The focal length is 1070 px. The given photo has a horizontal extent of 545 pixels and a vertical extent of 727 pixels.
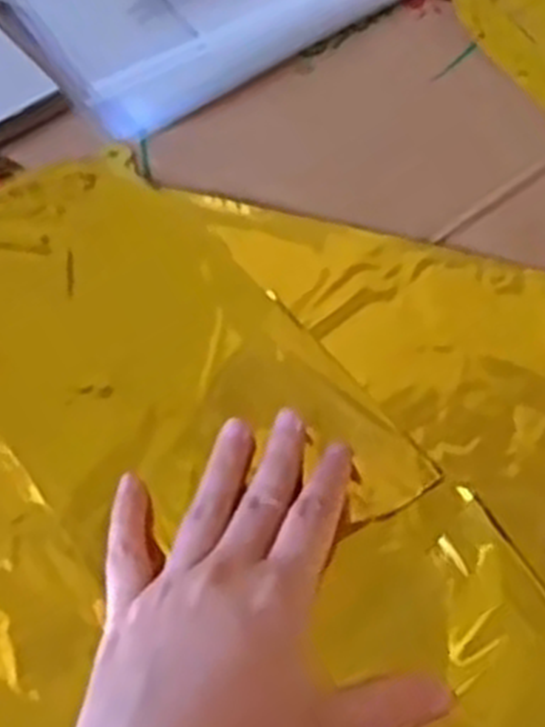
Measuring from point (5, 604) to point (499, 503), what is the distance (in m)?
0.189

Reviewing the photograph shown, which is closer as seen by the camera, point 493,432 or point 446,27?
point 493,432

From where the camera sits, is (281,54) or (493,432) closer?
(493,432)

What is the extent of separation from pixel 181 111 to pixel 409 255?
146mm

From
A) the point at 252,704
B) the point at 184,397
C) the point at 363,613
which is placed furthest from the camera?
the point at 184,397

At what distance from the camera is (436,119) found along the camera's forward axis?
523 mm

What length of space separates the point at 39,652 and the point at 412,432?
0.161 meters

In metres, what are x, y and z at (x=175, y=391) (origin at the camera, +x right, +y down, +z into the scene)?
(-0.040, 0.011, 0.456)

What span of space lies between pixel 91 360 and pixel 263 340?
7.2 cm

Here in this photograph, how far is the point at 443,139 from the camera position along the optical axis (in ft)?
1.693

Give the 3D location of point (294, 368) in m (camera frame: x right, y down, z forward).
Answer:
(0.009, 0.001, 0.456)

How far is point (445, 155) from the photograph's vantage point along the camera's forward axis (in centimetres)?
51.2

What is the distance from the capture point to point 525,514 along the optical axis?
415mm

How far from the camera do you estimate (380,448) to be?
1.429 ft

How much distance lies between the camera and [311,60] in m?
0.554

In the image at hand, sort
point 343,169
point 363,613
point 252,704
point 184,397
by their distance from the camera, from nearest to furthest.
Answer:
point 252,704
point 363,613
point 184,397
point 343,169

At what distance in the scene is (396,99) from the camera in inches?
20.97

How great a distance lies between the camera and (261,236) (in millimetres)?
490

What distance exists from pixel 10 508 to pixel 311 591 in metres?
0.129

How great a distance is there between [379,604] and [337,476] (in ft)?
0.172

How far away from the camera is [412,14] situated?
56.0cm

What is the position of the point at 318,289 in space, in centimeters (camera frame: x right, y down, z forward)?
(2.1, -3.3, 47.4)

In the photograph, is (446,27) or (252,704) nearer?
(252,704)
